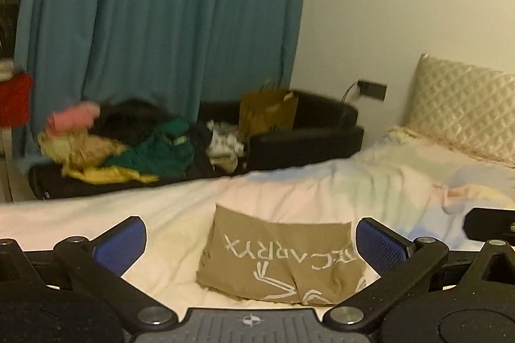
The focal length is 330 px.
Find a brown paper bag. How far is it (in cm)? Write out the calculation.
Location: (269, 108)
Opposite edges: (239, 117), (298, 103)
Size in pixels = √((298 - 239)² + (117 - 103)²) = 61 px
Actual size ≈ 33.4 cm
Depth = focal length · actual size / size in pixels = 330 · 33.4 / 61 = 180.7 cm
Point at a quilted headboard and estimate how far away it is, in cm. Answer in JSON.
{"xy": [513, 117], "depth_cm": 99.8}
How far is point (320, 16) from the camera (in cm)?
192.6
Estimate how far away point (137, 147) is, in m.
1.27
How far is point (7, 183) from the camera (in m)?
1.03
